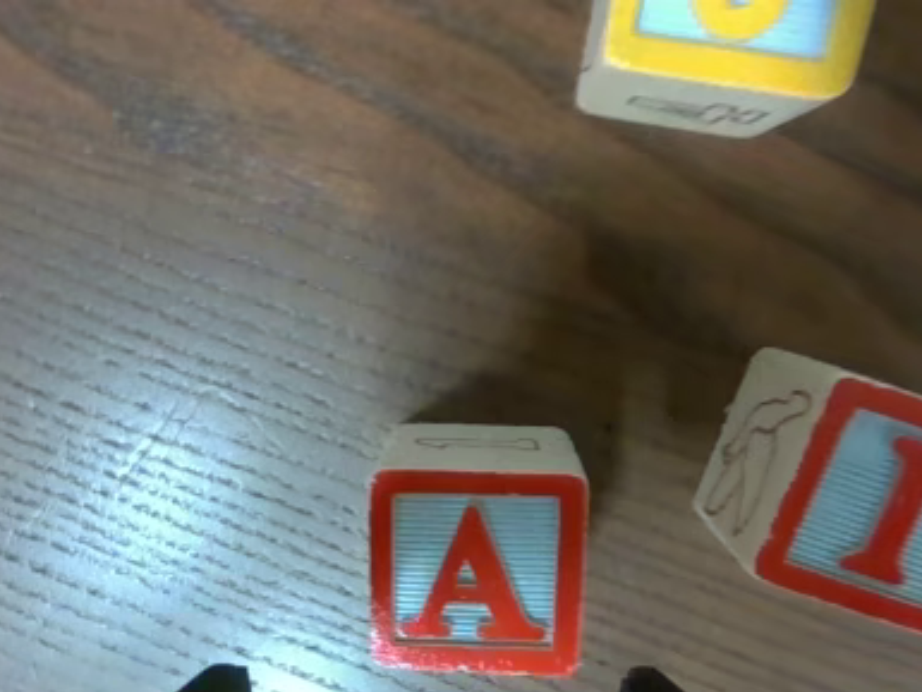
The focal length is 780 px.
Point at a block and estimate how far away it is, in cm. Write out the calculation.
Position in the image: (863, 492)
Edges: (829, 601), (901, 390)
Span in the image = sqrt((901 - 829)^2 + (601 - 390)^2) = 223 px
Actual span ≈ 2.9 cm
Distance = focal length * actual span / span in the image = 780 * 2.9 / 223 = 10.1 cm
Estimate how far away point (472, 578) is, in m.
0.106
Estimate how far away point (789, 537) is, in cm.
10.2
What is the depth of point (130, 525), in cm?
14.2
